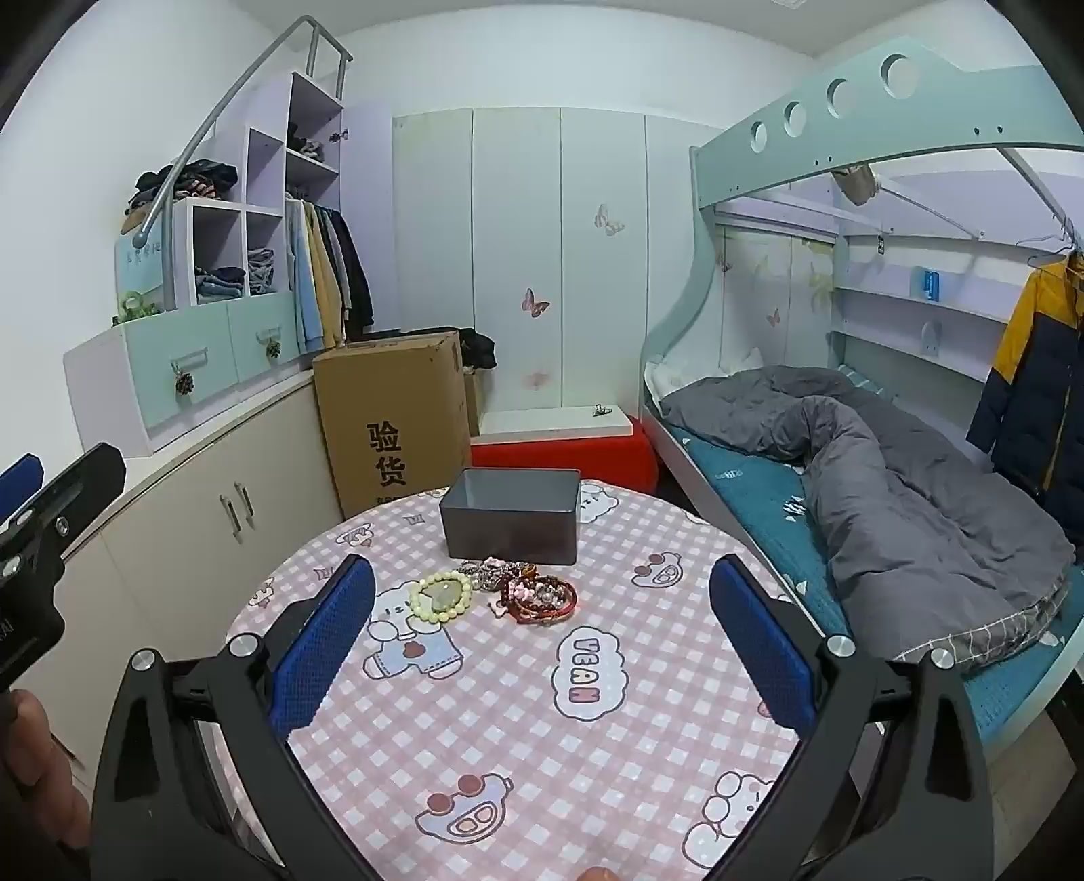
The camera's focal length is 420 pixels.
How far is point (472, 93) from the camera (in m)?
1.43
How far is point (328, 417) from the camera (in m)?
1.23
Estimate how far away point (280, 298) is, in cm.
112.2
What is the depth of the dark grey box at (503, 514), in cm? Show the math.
Real size ≈ 14.2 cm
Opposite edges: (441, 512), (577, 517)
Size in pixels = sqrt((577 - 441)^2 + (517 - 512)^2) = 136 px
Distance = focal length * real size / size in pixels = 420 * 14.2 / 136 = 43.9 cm
